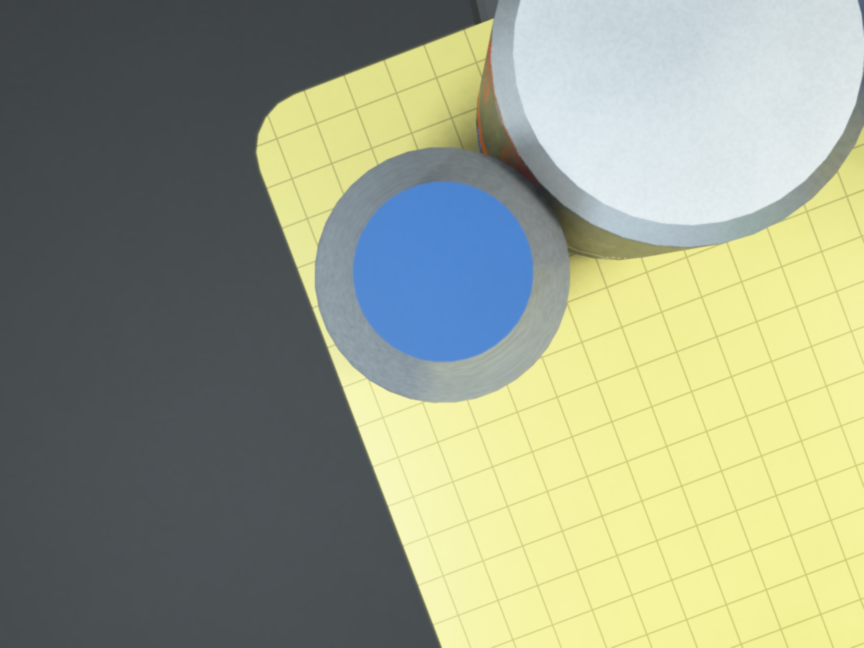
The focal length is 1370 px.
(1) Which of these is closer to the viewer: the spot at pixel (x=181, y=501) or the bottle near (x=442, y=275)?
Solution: The nearer one is the bottle near (x=442, y=275).
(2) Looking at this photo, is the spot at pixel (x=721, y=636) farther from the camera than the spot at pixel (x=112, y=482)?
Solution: no
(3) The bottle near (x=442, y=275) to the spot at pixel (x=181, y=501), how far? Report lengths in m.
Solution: Approximately 1.005 m.
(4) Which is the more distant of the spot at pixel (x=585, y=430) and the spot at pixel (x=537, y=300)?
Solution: The spot at pixel (x=585, y=430) is more distant.
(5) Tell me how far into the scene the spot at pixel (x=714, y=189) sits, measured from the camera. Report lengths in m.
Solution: Roughly 0.258 m from the viewpoint.
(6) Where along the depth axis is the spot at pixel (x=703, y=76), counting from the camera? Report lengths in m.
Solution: Close to 0.257 m.
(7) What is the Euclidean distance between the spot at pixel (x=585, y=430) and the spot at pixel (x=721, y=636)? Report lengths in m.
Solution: 0.067 m
